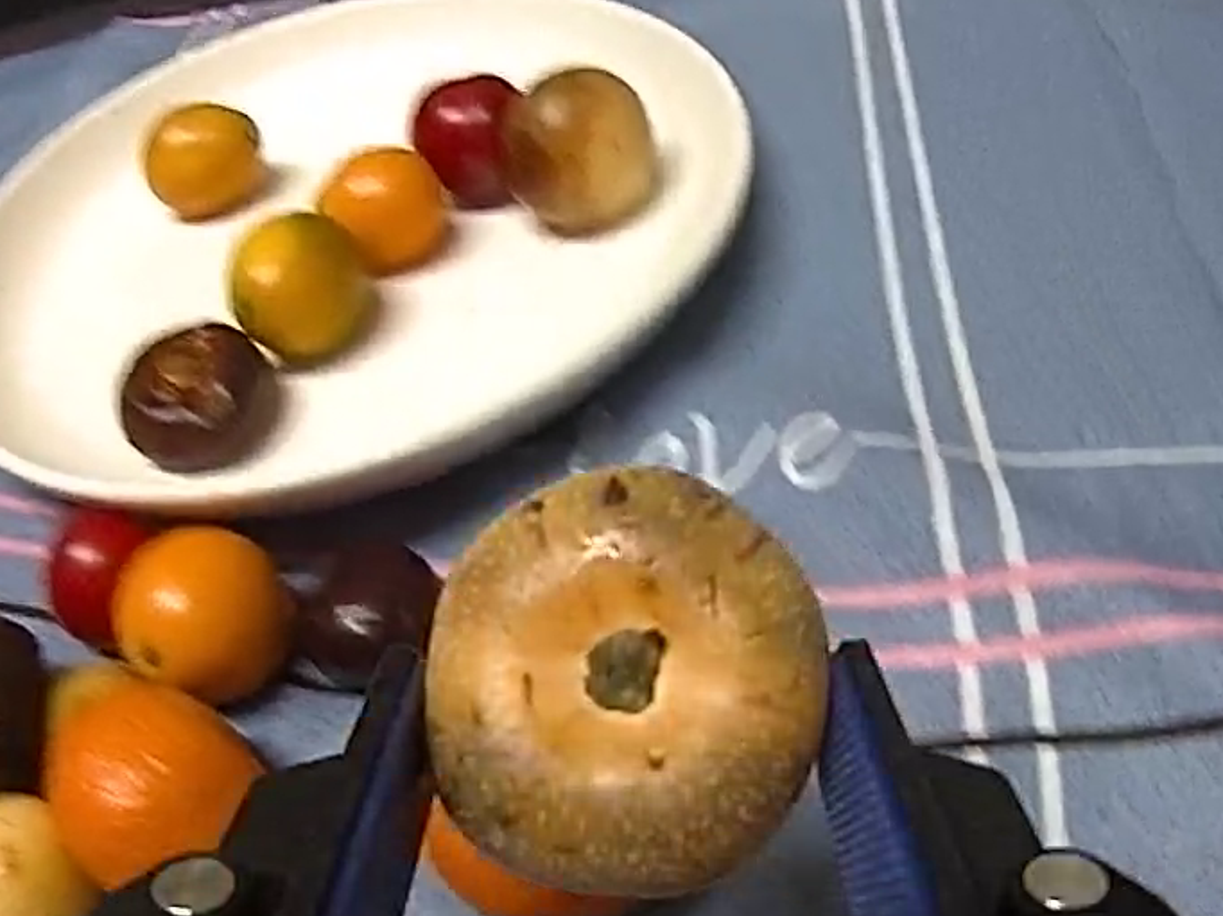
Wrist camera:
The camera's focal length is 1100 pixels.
Query: To move the white plate located at (67,273) to the centre of the picture, should it be slid right or left?
Result: Right.
Query: A helper must lay a rope straight from the camera to one object. Which requires the shortest rope, the brown blemished fruit located at (624,637) or the orange located at (146,775)?
Result: The brown blemished fruit.
Query: Would the brown blemished fruit located at (624,637) take up less of the picture if it were relocated to the orange located at (146,775)'s position?
Result: Yes.
Query: A curtain is lowered over the photo from its top edge. Which of the brown blemished fruit located at (624,637) or the orange located at (146,775) gets covered first?
Result: The brown blemished fruit.
